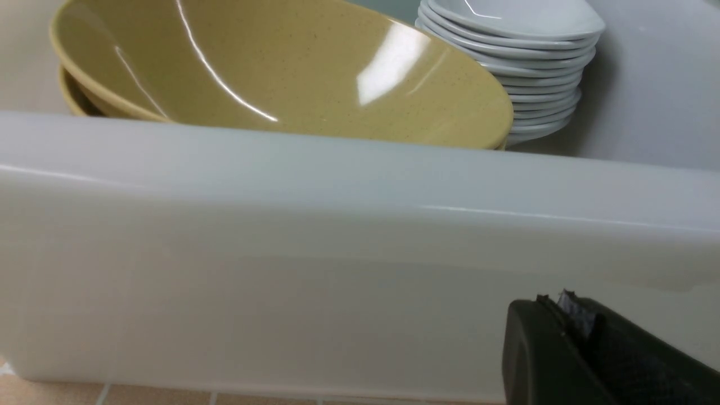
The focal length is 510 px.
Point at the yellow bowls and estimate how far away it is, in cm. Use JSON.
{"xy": [293, 73], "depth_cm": 34.9}
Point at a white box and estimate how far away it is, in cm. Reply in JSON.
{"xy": [337, 236], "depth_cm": 12.5}
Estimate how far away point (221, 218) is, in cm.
12.0
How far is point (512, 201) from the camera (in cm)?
12.9
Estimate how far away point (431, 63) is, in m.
0.331
